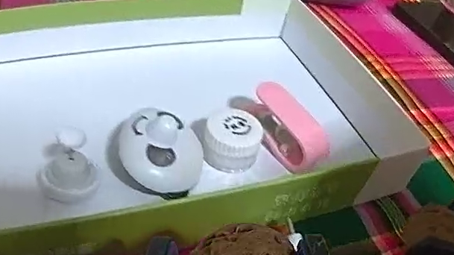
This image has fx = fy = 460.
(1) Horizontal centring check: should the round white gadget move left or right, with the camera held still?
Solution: right
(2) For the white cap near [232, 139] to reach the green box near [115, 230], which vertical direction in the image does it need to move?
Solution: down
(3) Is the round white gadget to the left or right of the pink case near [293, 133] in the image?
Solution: left
